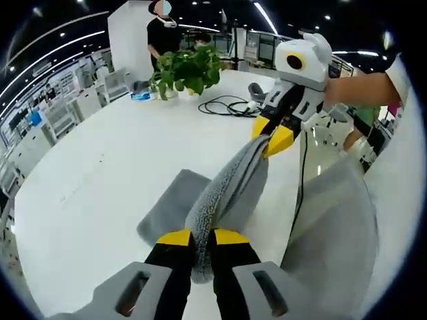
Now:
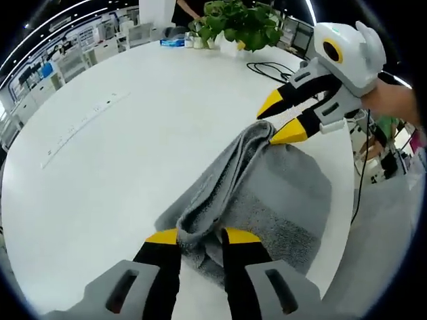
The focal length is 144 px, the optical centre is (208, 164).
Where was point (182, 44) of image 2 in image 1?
[148, 97]
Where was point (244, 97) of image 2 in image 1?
[189, 142]
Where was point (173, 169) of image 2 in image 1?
[143, 200]
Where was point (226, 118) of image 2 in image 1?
[174, 163]
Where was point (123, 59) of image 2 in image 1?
[104, 116]
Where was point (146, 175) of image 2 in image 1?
[130, 205]
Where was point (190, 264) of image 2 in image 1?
hidden
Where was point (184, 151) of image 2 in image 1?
[149, 189]
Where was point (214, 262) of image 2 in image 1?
hidden
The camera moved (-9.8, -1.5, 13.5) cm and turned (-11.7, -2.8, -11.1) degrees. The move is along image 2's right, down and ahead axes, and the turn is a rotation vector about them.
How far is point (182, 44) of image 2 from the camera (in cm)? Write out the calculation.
In image 1: (148, 97)
Lens distortion: too large to triangulate
Estimated depth ≈ 53.6 cm
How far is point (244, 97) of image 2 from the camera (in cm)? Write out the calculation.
In image 1: (189, 142)
Lens distortion: too large to triangulate
Estimated depth ≈ 30.3 cm
